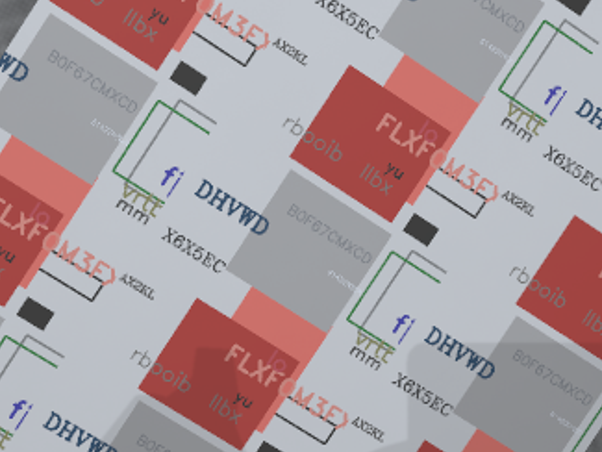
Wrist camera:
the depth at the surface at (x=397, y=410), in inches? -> 12.2 inches
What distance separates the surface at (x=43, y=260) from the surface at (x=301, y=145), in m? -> 0.082 meters
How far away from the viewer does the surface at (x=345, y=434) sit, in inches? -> 12.2 inches
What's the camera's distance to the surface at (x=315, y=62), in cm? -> 29.3 centimeters
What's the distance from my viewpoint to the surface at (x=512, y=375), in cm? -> 31.1 centimeters
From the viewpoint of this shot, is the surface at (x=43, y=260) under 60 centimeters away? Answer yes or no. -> yes
